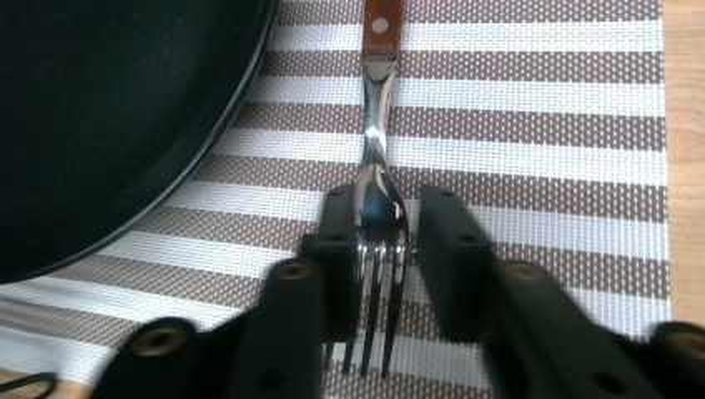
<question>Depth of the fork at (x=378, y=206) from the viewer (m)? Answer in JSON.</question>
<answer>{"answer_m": 0.099}</answer>
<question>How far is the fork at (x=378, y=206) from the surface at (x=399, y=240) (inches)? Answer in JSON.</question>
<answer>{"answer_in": 0.4}</answer>
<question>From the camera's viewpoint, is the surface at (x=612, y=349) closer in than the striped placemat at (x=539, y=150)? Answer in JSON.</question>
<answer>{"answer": true}</answer>
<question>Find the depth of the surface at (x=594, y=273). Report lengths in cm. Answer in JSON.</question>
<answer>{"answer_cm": 11.0}</answer>
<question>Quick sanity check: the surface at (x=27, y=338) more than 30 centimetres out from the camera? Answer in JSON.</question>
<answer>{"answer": false}</answer>
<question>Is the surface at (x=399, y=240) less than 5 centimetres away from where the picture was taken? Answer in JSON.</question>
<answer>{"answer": false}</answer>
